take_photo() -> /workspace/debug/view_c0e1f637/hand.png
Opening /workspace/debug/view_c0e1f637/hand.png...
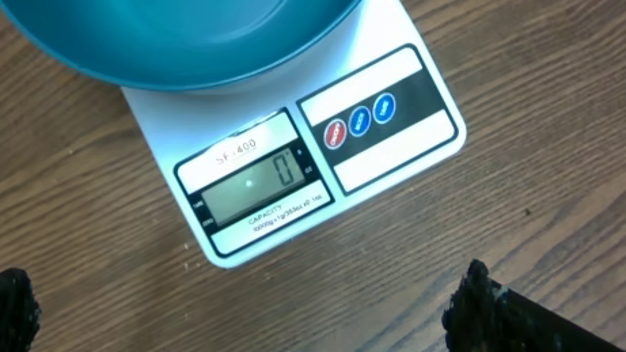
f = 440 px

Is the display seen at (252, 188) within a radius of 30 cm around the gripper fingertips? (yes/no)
Yes.
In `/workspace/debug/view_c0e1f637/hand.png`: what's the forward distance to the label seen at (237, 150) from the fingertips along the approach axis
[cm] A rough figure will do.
14
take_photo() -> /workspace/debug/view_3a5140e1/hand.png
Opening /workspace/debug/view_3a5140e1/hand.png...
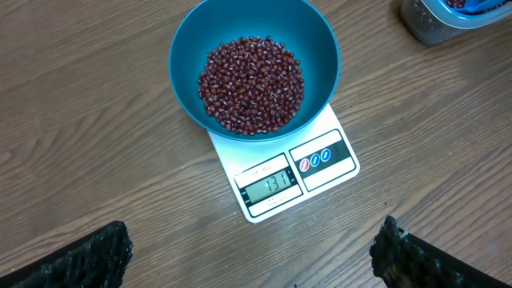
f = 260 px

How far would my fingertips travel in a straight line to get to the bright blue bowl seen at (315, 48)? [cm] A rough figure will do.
25
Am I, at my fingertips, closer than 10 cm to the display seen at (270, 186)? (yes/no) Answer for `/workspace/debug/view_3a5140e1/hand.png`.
No.
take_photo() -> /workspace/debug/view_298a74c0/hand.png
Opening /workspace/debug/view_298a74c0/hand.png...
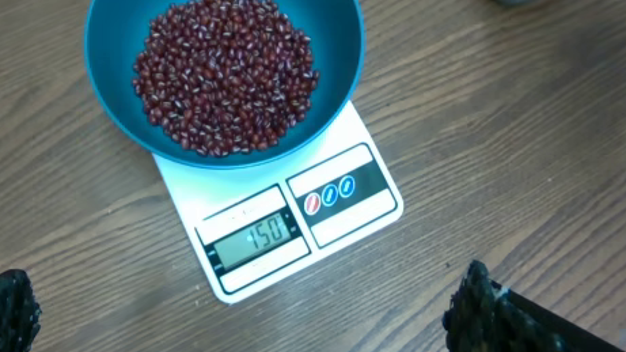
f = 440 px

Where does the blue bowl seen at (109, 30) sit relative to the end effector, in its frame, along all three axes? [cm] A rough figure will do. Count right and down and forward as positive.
[-9, -1, 22]
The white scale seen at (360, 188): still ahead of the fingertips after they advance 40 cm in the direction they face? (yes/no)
No.
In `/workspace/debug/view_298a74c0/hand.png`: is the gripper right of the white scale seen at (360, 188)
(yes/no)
No.
